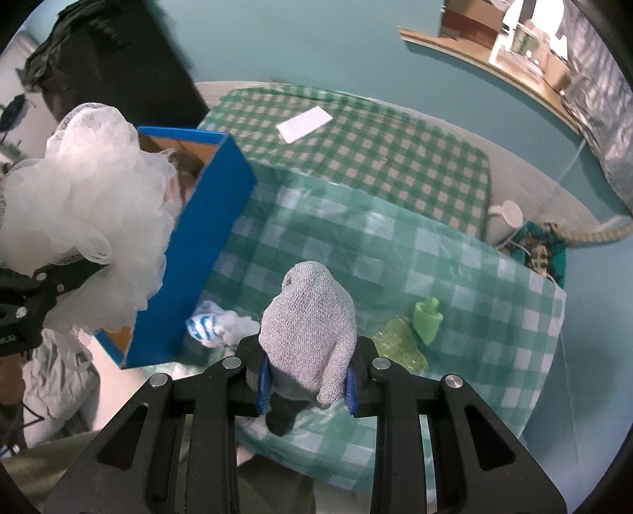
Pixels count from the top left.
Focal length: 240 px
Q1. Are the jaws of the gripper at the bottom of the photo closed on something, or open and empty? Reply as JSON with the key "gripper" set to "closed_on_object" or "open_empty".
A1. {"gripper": "closed_on_object"}

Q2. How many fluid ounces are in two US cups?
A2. 16 fluid ounces

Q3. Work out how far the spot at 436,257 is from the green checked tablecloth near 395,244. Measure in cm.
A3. 6.1

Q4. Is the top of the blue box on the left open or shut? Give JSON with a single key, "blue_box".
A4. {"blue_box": "open"}

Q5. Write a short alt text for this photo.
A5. Gripper holding grey cloth over a checked tablecloth

